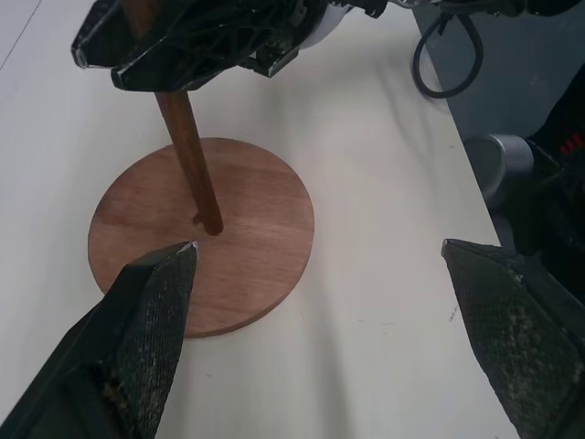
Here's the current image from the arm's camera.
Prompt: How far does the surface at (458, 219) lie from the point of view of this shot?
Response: About 24.8 centimeters

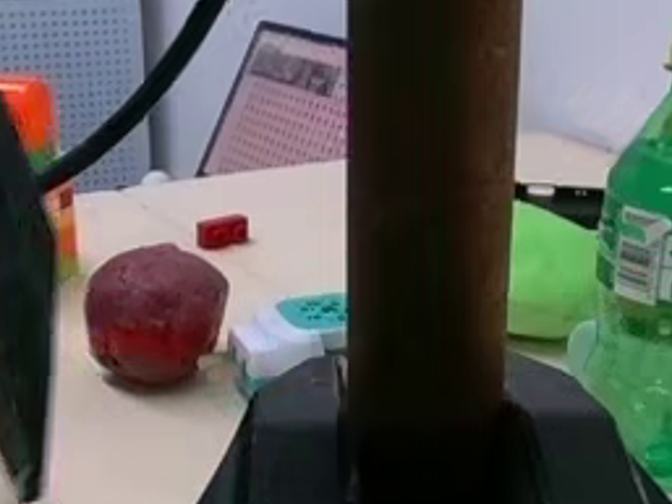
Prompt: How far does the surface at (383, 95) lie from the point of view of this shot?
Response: About 7.5 centimeters

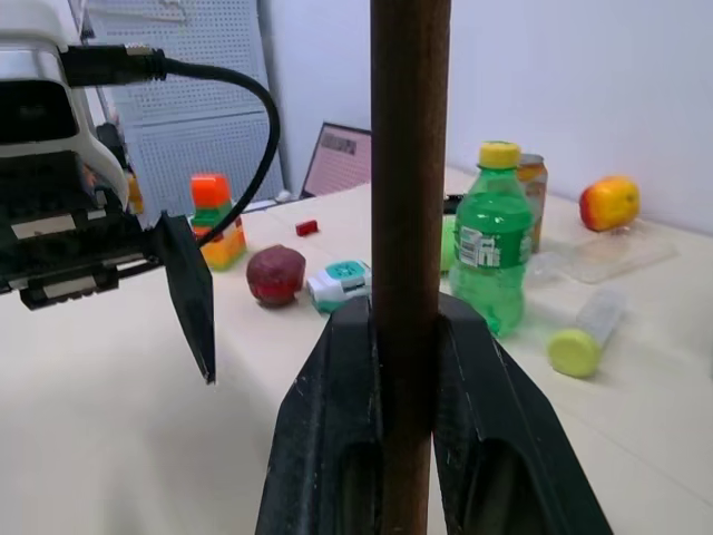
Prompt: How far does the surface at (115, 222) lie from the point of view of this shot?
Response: About 19.0 centimeters

